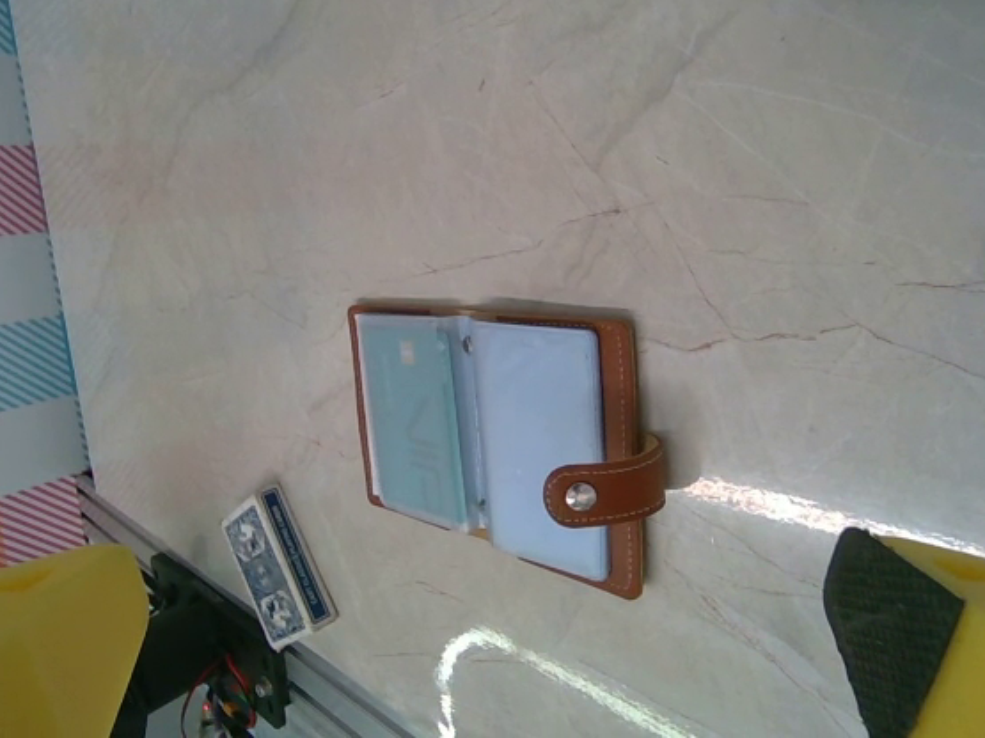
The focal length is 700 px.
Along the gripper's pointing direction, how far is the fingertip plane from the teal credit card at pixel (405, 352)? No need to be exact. I'd say 0.20m.
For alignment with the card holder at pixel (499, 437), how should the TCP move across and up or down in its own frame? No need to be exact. Shift 0.01m to the right and 0.09m down.
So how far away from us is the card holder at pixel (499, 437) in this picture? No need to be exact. Around 0.28m.
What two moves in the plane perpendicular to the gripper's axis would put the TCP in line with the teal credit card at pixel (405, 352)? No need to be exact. It's 0.03m to the left and 0.08m down.
